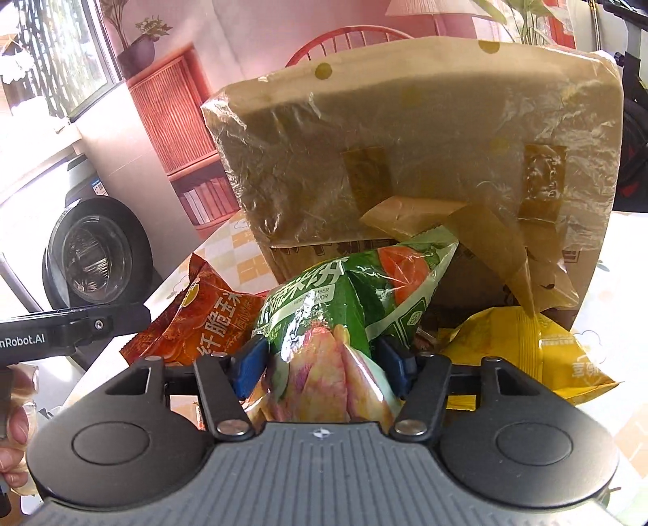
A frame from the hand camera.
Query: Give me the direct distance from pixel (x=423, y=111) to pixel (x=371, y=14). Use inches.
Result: ~21.7 inches.
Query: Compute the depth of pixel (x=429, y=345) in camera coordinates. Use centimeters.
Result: ~21.9 centimeters.
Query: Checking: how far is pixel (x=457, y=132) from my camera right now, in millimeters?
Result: ~136 millimeters.
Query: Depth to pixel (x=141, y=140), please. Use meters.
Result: ~0.880 meters.
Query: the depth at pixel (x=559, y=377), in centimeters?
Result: ~10.8 centimeters.
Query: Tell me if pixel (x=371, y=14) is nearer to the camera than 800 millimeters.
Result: Yes.
